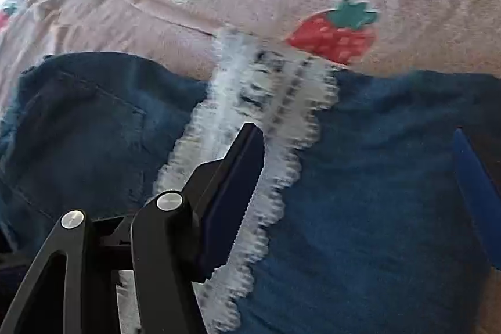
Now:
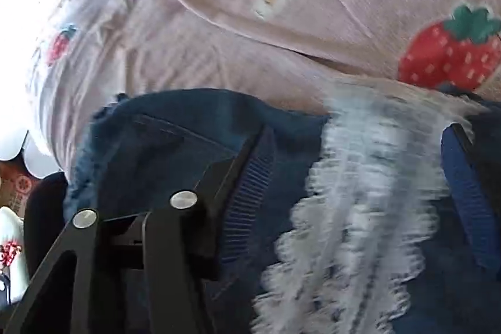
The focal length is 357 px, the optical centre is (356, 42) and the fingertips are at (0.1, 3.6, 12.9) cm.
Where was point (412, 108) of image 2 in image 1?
[286, 62]
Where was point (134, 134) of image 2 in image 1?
[54, 88]
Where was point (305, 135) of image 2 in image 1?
[194, 93]
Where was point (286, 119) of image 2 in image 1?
[182, 83]
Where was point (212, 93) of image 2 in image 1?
[126, 57]
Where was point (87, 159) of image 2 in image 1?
[12, 112]
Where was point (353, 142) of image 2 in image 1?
[229, 85]
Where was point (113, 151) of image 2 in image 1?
[34, 100]
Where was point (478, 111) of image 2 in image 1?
[342, 69]
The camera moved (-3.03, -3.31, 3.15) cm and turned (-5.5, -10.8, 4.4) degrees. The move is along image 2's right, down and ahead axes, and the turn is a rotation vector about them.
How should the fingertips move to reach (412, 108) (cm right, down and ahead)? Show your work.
Match in image 1: (286, 62)
Lens distortion: small
Without the rotation = (286, 62) rotated by (5.5, 10.8, -4.4) degrees = (355, 30)
Disparity in y = 30 - 108 = -78 px
Pixels from centre = 30 - 42 = -12 px
Depth = (focal length * move down - pixels from centre * move ahead) / disparity = (357 * (-3.31) - (-12) * 3.15) / (-78) = (-1181.67 - (-37.8)) / (-78) = -1143.87 / (-78) = 14.7 cm
Right of the camera = (x - centre x) * depth / focal length = (412 - 356) * 14.7 / 357 = 2.3 cm
Down from the camera = (y - centre y) * depth / focal length = (108 - 42) * 14.7 / 357 = 2.7 cm
From the fingertips = (right, down, depth) - fingertips = (2.3, 2.7, 14.7) - (0.1, 3.6, 12.9) = (2.2, -0.9, 1.8) cm
Between the fingers? no
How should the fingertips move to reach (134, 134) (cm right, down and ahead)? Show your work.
Match in image 1: (54, 88)
Lens distortion: large, but it has little effect on this depth
Without the rotation = (54, 88) rotated by (5.5, 10.8, -4.4) degrees = (159, 68)
Disparity in y = 68 - 134 = -66 px
Pixels from centre = 68 - 42 = 26 px
Depth = (focal length * move down - pixels from centre * move ahead) / disparity = (357 * (-3.31) - 26 * 3.15) / (-66) = (-1181.67 - 81.9) / (-66) = -1263.57 / (-66) = 19.1 cm
Right of the camera: about -14.3 cm
Down from the camera: about 5.9 cm
From the fingertips = (right, down, depth) - fingertips = (-14.3, 5.9, 19.1) - (0.1, 3.6, 12.9) = (-14.4, 2.3, 6.2) cm
Between the fingers? no
